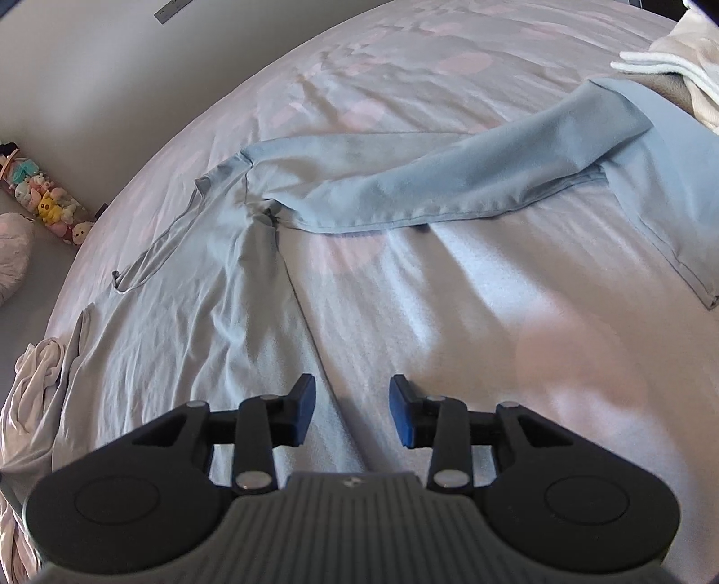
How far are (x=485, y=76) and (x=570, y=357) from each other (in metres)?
0.310

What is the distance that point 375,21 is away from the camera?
0.640 m

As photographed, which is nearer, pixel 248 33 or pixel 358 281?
pixel 358 281

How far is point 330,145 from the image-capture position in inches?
12.82

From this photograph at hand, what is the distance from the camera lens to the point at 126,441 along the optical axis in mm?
61

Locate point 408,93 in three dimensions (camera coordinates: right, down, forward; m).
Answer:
(0.061, -0.235, 0.323)

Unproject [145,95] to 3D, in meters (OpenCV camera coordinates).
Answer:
(-1.165, -1.156, 1.349)

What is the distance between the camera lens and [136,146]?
1.547 m

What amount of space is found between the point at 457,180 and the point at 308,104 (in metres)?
0.344

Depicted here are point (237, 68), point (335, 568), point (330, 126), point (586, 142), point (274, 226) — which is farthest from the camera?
point (237, 68)

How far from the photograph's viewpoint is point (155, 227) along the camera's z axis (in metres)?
0.488

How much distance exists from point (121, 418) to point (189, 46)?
1873mm

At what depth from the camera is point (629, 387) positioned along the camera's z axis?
0.108 metres

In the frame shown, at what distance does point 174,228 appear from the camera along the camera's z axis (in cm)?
42.7

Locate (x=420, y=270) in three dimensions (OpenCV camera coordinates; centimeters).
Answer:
(3.9, -1.9, 19.4)

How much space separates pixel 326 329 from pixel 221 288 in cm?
13.3

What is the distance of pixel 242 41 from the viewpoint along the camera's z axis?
1.307 m

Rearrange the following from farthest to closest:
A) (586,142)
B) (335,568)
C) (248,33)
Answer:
(248,33) > (586,142) > (335,568)

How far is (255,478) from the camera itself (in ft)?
0.187

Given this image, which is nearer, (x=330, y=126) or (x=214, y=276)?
(x=214, y=276)

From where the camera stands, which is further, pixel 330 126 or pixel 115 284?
pixel 115 284

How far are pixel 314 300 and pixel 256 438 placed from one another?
0.517 feet

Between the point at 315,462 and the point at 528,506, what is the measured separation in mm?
138
